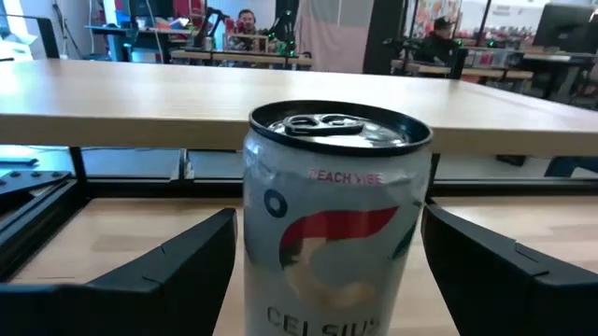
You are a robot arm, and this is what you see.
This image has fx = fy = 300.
- What's the distance to the canned beverage near (337, 155) from the camera position?
- 8.0 cm
